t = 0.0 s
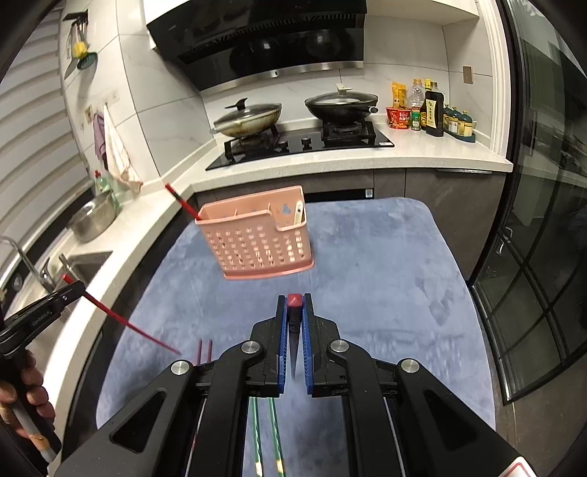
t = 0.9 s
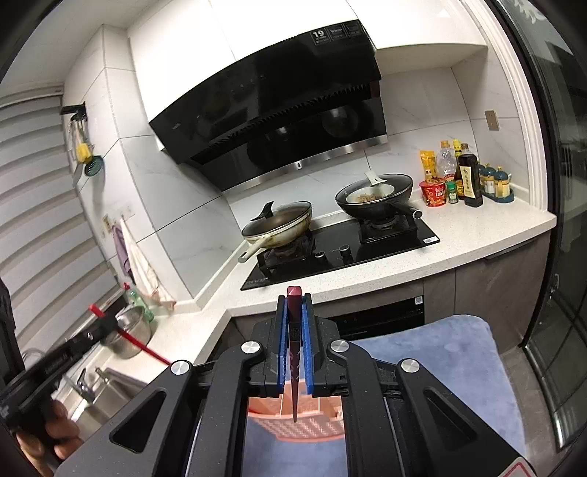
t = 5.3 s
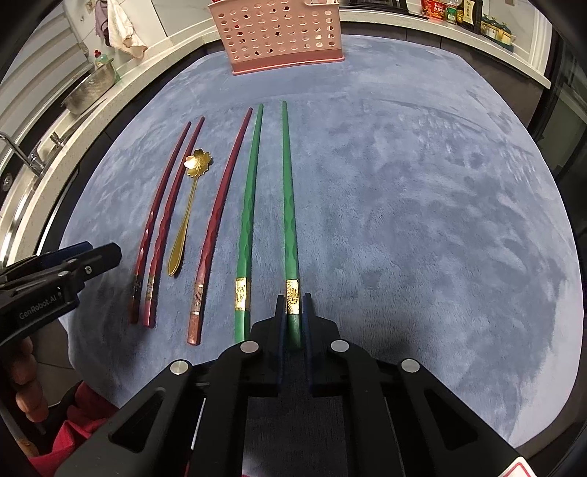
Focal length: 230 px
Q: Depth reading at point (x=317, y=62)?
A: around 0.266 metres
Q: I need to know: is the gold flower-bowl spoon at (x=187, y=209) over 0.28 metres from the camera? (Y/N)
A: N
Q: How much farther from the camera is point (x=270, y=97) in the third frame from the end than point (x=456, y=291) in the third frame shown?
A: 0.946 metres
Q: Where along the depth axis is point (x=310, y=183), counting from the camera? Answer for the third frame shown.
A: around 0.163 metres
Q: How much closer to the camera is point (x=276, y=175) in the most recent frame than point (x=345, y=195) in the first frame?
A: 0.626 metres
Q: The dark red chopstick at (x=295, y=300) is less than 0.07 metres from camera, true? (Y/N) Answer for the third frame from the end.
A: N
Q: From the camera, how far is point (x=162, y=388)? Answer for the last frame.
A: around 0.050 metres
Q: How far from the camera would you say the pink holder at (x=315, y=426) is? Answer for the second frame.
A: around 0.279 metres
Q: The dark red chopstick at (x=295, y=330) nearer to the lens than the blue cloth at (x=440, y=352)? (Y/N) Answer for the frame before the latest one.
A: Y
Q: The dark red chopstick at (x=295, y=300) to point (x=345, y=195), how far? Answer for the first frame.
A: around 0.734 metres
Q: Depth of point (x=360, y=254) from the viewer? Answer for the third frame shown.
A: around 0.134 metres
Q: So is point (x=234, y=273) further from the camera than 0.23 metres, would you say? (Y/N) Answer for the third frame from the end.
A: Y
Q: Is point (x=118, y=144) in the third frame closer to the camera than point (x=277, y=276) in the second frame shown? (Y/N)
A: Y
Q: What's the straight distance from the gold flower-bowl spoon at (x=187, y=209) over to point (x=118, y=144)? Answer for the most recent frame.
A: around 0.299 metres
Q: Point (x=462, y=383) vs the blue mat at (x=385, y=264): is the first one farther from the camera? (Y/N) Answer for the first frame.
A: N
